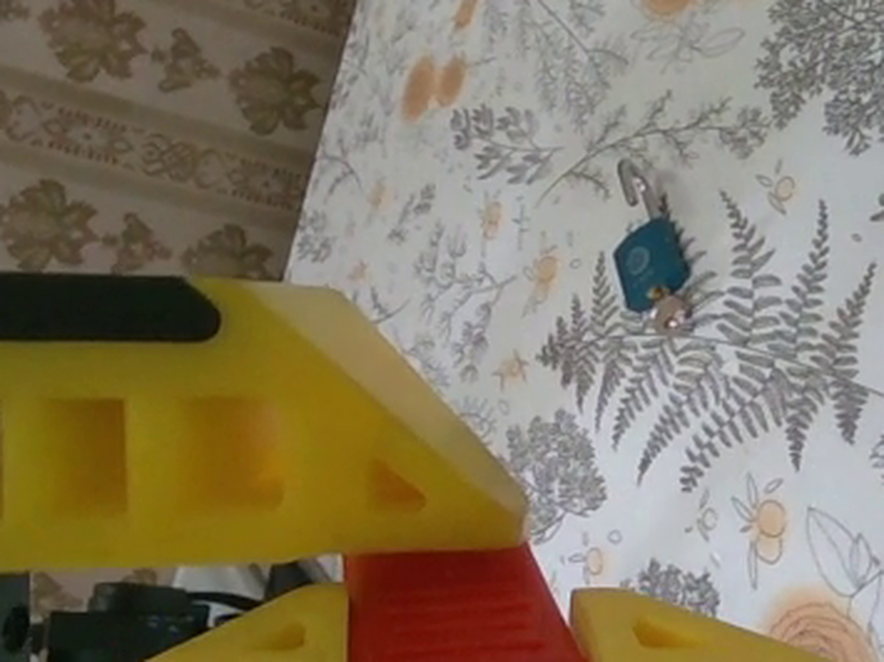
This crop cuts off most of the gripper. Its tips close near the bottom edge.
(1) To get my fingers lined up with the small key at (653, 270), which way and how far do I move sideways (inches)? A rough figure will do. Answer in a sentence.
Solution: The side-to-side move that centers the gripper on the small key at (653, 270) is 3 inches to the right.
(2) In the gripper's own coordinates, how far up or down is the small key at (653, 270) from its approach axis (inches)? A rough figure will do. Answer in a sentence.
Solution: The TCP, moving up or down in the gripper's own frame to center on the small key at (653, 270), needs to go 3 inches down.
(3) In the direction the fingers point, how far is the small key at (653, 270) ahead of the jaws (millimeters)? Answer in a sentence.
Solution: The forward distance from the fingertips along the gripper's axis to the small key at (653, 270) is 230 millimeters.
